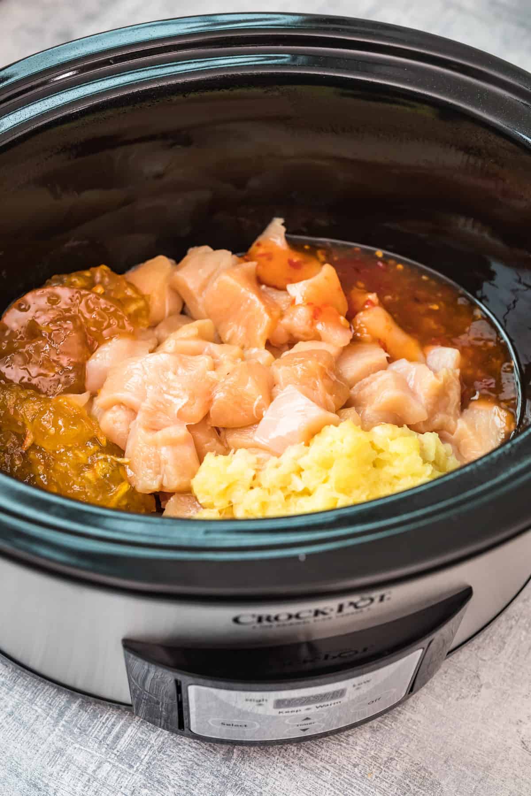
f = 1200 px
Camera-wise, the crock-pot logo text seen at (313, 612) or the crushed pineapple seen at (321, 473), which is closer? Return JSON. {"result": "crock-pot logo text"}
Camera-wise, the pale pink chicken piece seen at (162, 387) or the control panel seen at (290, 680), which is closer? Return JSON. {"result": "control panel"}
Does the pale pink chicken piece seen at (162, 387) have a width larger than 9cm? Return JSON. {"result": false}
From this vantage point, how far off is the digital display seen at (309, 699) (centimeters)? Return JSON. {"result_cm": 54.4}
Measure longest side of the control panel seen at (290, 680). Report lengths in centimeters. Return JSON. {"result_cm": 14.2}
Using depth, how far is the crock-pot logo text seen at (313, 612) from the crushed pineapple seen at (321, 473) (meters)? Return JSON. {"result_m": 0.100}
